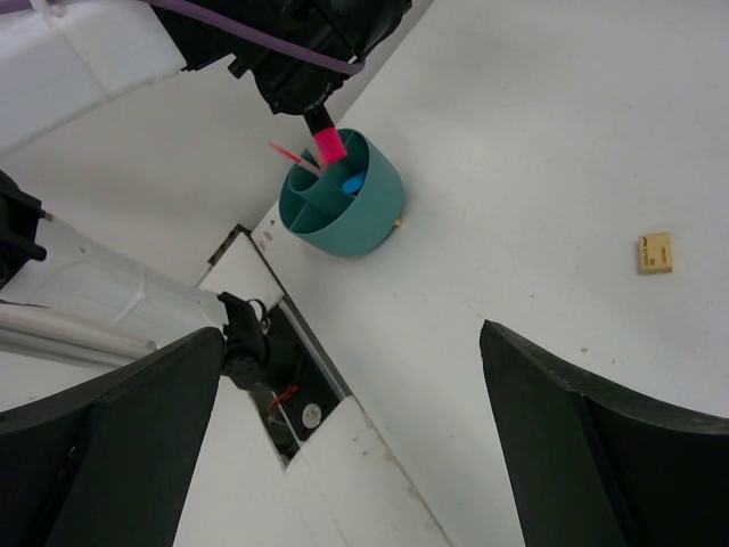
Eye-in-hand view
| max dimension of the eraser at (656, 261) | 3.6 centimetres |
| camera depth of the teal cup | 51.0 centimetres |
